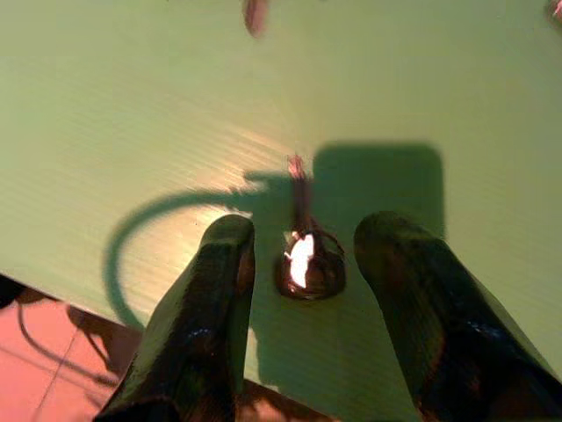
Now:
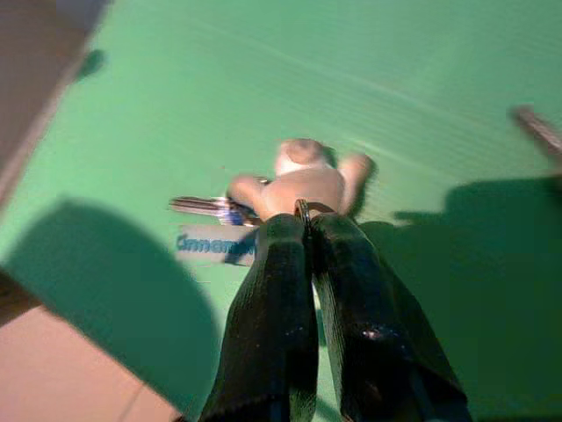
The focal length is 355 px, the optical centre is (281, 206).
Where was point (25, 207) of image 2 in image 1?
out of view
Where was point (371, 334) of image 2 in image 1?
on the gripper
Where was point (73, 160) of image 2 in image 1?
out of view
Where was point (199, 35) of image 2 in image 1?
out of view
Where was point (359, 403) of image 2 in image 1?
on the gripper
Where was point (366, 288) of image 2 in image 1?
on the gripper
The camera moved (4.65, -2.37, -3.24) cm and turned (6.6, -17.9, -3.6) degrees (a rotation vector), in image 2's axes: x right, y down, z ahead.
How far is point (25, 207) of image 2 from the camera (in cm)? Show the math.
In image 1: out of view, so can't triangulate
Estimated depth ≈ 19.0 cm
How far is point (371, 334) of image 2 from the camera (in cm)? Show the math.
In image 1: it moves with the camera, so can't triangulate
Estimated depth ≈ 6.0 cm
